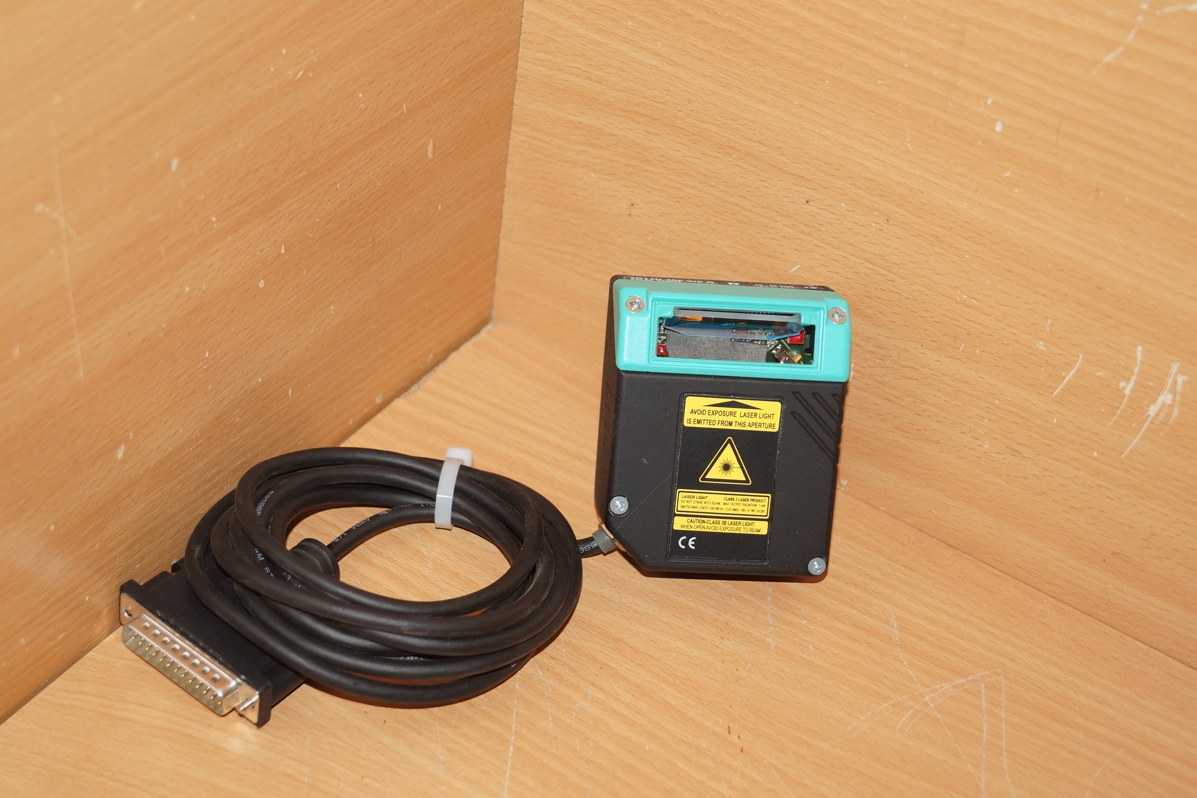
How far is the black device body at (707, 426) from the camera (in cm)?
62.9
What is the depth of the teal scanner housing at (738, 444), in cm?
62.9
